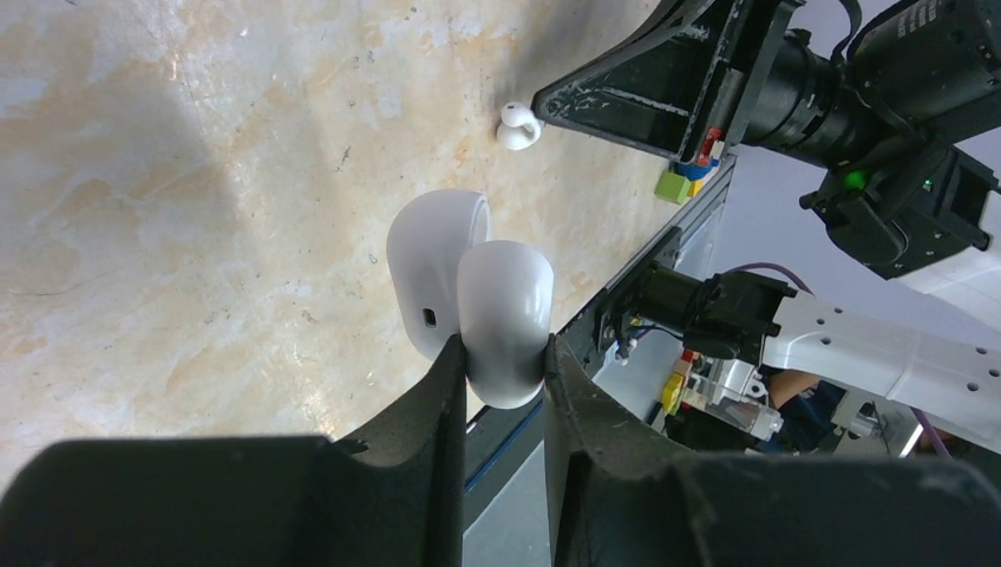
How about the tiny white rounded plastic earbud at (519, 130), does it exceed 10 mm across? Yes or no?
Answer: Yes.
